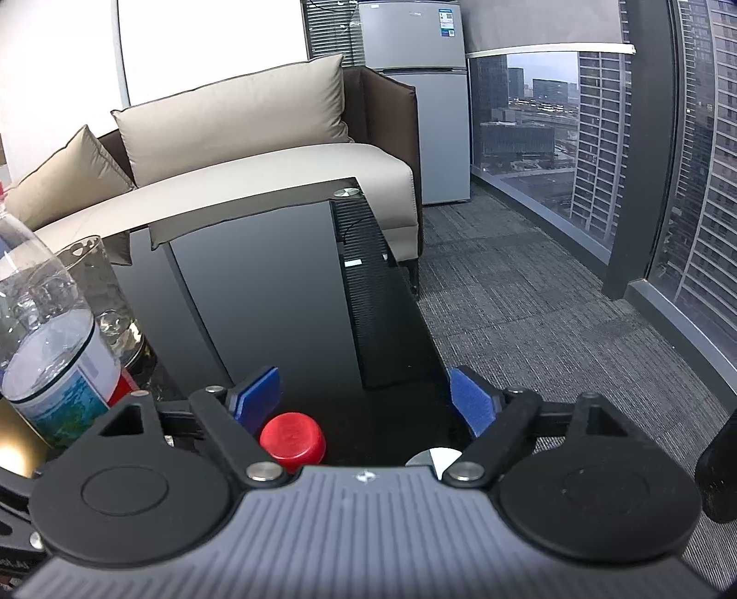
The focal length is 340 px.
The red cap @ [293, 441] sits 154mm from the camera.
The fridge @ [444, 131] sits 1489mm from the camera.
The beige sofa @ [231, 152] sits 1174mm from the camera.
